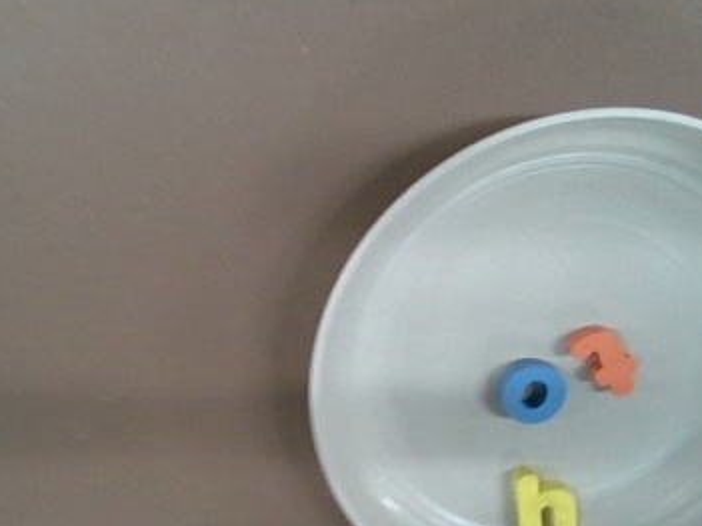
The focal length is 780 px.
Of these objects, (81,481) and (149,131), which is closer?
(149,131)

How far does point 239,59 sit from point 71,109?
0.062 meters

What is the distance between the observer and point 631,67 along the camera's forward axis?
10.88 inches

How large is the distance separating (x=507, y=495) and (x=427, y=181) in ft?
0.456

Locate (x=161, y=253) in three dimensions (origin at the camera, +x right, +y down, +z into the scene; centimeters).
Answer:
(-7.1, -0.3, 28.7)

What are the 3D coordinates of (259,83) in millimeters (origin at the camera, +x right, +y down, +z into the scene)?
(-32, -61, 273)

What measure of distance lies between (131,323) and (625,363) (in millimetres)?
189

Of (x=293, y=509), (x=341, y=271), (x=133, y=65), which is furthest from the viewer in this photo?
(x=293, y=509)

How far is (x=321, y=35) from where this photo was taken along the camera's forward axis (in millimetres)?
270

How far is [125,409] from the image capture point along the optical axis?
0.993ft

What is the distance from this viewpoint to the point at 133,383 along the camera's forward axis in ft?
0.983

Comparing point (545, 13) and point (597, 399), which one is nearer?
point (545, 13)

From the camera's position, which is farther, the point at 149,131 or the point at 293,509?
the point at 293,509

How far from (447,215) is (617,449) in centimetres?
12.2

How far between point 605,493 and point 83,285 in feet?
0.737

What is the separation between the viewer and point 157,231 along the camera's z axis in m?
0.285

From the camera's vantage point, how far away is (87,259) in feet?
0.940

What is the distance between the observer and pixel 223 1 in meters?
0.266

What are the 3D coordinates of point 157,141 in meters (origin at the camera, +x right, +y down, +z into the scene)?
(-0.069, -0.043, 0.276)

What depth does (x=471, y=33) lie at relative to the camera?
0.890 ft

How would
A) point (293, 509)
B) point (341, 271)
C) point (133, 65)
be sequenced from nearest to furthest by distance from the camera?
point (133, 65) → point (341, 271) → point (293, 509)

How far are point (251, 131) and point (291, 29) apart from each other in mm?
37

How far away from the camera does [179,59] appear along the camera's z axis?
27.0 centimetres
